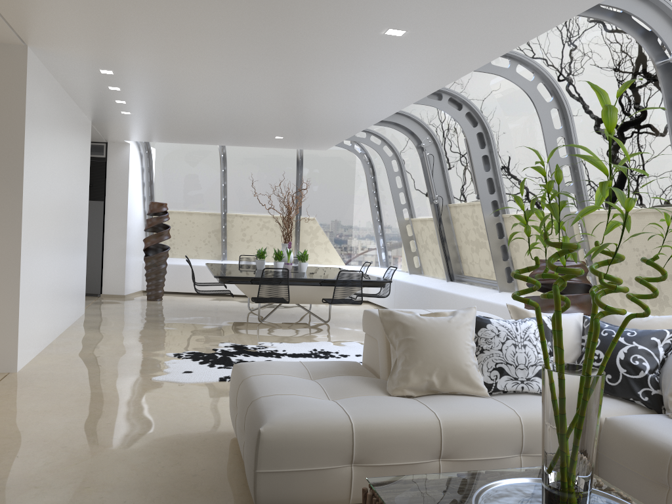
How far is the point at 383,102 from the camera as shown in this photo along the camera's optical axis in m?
6.65

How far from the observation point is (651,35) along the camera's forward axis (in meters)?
4.37

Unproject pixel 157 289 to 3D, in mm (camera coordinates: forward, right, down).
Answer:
(10715, -3281, 683)

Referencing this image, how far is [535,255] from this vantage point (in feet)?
23.0

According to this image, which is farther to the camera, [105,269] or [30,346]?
[105,269]

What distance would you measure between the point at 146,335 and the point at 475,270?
15.4ft

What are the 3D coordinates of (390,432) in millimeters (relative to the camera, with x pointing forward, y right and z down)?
(2827, 266, 875)

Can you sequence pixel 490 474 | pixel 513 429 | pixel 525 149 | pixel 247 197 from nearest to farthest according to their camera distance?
pixel 490 474
pixel 513 429
pixel 525 149
pixel 247 197

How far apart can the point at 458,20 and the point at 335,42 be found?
1037mm

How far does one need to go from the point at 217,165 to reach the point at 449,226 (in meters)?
5.27

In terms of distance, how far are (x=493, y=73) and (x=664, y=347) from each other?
3.32m

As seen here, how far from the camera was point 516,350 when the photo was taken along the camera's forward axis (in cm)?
342

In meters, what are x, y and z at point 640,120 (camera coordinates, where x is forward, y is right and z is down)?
(5.09, 2.66, -1.15)

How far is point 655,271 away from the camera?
5270 millimetres

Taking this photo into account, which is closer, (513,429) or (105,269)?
(513,429)

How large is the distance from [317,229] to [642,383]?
30.4 feet

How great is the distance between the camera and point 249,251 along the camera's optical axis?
12.4 m

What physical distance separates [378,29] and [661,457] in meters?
3.29

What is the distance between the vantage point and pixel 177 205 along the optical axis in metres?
12.1

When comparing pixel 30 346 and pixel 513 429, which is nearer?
pixel 513 429

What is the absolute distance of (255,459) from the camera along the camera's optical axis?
266cm

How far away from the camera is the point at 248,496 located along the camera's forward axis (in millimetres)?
2983

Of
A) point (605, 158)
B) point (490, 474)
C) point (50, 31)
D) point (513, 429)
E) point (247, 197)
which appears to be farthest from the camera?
point (247, 197)
